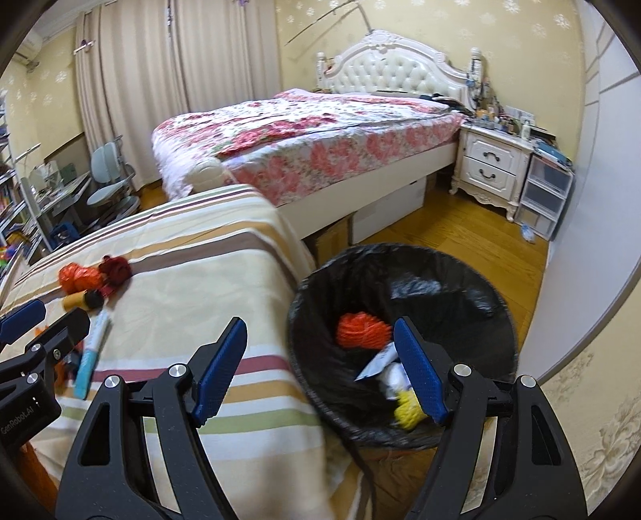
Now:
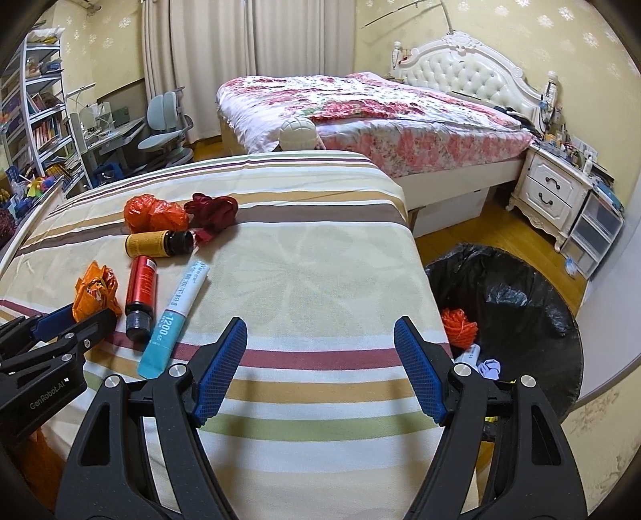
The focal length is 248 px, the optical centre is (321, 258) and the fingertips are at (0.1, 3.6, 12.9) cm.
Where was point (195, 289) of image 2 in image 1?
[101, 332]
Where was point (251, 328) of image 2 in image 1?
[131, 355]
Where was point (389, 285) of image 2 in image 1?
[225, 309]
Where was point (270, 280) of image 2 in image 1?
[145, 318]
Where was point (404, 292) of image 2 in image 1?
[238, 313]
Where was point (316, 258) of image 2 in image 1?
[176, 295]
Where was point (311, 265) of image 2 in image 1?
[171, 301]
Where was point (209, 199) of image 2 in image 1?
[110, 259]
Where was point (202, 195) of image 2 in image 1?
[108, 256]
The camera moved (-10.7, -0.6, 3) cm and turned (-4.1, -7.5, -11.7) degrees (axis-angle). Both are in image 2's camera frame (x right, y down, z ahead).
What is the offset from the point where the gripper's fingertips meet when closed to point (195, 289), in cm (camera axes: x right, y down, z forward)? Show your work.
In image 1: (101, 332)
Lens distortion: too large to triangulate
Depth by eye ≈ 15.6 cm
Right of the camera ≈ -8.8 cm
Down from the camera ≈ 2.2 cm
From the fingertips = (right, down, depth) - fingertips = (-8.8, 2.2, 15.6) - (0.1, 3.6, 12.9) = (-8.9, -1.4, 2.7) cm
Between the fingers? no
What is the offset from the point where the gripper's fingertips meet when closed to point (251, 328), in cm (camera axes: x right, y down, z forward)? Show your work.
In image 1: (131, 355)
Lens distortion: too large to triangulate
Depth by eye ≈ 14.6 cm
Right of the camera ≈ -4.3 cm
Down from the camera ≈ 4.3 cm
From the fingertips = (right, down, depth) - fingertips = (-4.3, 4.3, 14.6) - (0.1, 3.6, 12.9) = (-4.4, 0.7, 1.7) cm
Between the fingers? maybe
